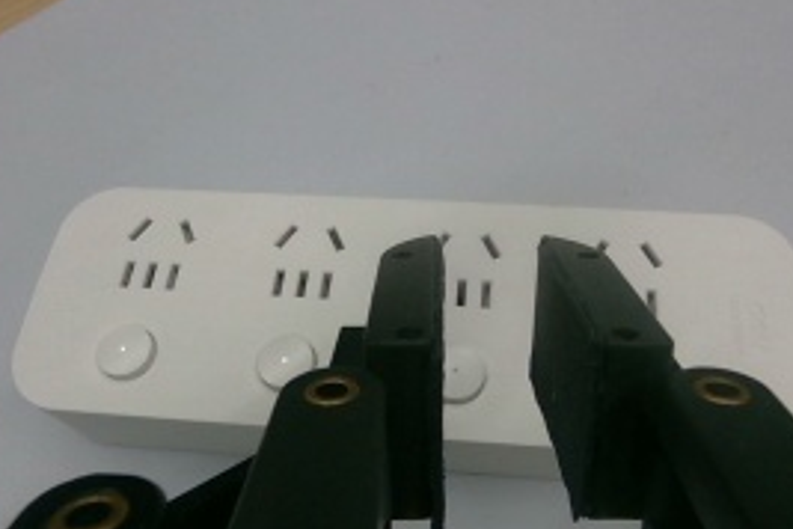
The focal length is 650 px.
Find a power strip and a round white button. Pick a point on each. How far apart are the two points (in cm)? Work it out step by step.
Power strip: at (203, 286), depth ≈ 17.0 cm
Round white button: at (126, 349), depth ≈ 16.1 cm
Offset across the image ≈ 2.3 cm
Depth offset = 17.0 − 16.1 = 0.9 cm
Straight-line distance = √(offset across the image² + depth offset²) = √(2.3² + 0.9²) = 2.5 cm
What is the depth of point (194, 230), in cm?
17.8
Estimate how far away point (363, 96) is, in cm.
23.8
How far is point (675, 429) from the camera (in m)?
0.076
